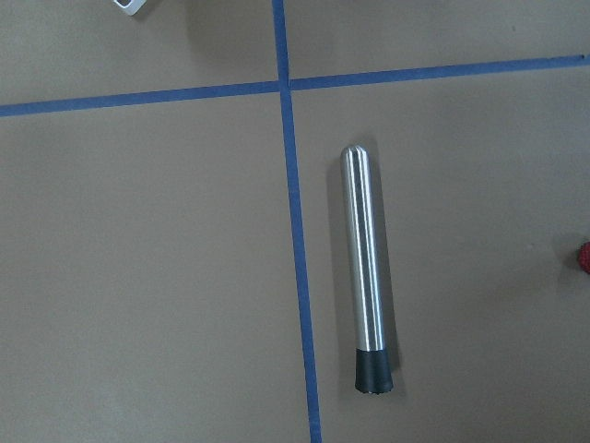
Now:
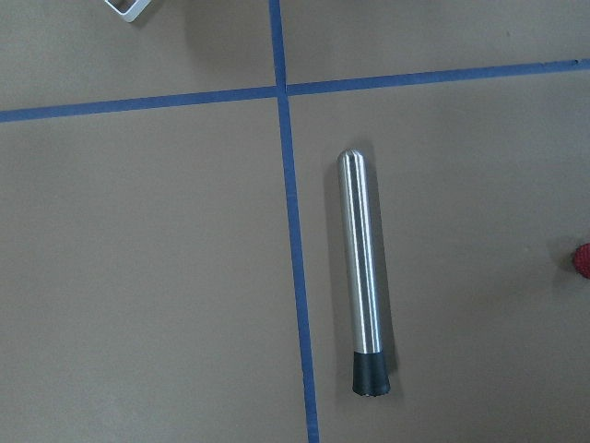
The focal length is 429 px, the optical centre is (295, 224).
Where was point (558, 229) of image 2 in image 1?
[563, 226]
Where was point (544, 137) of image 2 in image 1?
[549, 134]
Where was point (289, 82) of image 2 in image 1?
[291, 77]
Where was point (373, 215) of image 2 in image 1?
[377, 211]
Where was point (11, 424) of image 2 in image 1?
[11, 420]
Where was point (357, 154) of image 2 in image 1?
[360, 150]
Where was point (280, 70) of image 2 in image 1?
[283, 65]
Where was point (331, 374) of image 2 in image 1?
[333, 371]
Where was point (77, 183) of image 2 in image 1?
[78, 178]
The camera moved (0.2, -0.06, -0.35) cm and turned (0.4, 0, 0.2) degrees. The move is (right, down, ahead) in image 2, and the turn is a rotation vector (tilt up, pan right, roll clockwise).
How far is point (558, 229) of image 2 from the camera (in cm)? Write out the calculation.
In image 1: (563, 226)
Lens distortion: small
Corrected for the turn = (563, 226) rotated by (-0.4, 0, -0.2) degrees = (563, 228)
Shift in x = 563 − 558 = 5 px, too small to triangulate
Depth by eye ≈ 38.3 cm
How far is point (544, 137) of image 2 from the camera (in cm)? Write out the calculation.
In image 1: (549, 134)
Lens distortion: small
Corrected for the turn = (549, 134) rotated by (-0.4, 0, -0.2) degrees = (548, 136)
Shift in x = 548 − 544 = 4 px, too small to triangulate
Depth by eye ≈ 38.3 cm
